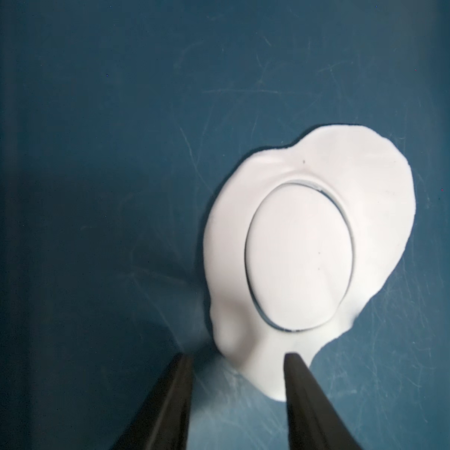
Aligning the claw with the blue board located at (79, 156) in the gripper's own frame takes 2.2 inches to the left and 2.6 inches up.
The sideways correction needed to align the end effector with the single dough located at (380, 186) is 3.1 inches to the right.
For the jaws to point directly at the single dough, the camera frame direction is up.
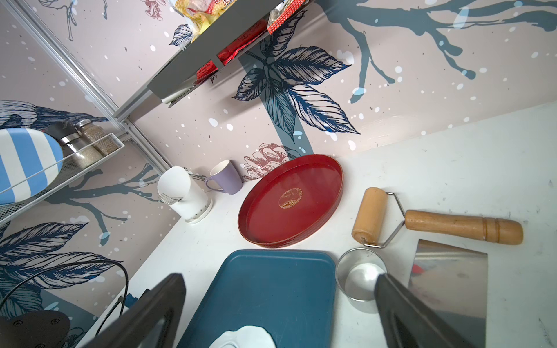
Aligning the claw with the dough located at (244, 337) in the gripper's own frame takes 2.2 inches to the left and 10.3 inches down.
